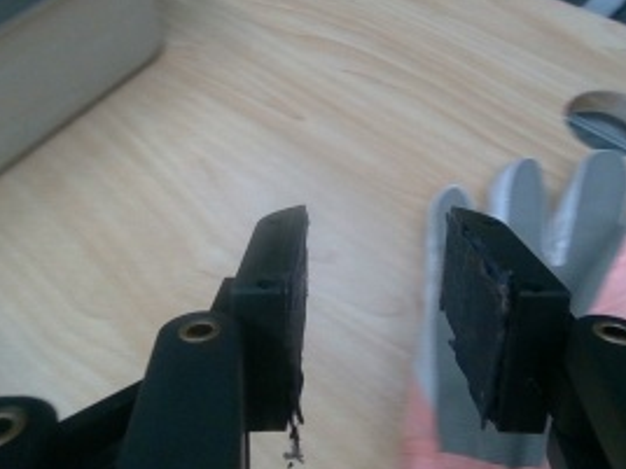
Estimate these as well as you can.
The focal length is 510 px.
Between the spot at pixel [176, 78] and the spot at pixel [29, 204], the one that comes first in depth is the spot at pixel [29, 204].
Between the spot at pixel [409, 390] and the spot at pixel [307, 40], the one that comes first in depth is the spot at pixel [409, 390].
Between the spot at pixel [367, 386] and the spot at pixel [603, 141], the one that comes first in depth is the spot at pixel [367, 386].
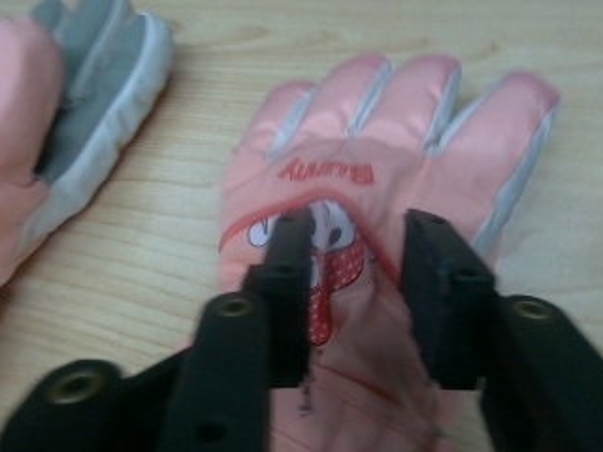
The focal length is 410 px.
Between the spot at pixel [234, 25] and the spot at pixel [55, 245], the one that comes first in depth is the spot at pixel [55, 245].
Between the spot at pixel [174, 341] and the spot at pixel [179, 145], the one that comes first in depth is the spot at pixel [174, 341].
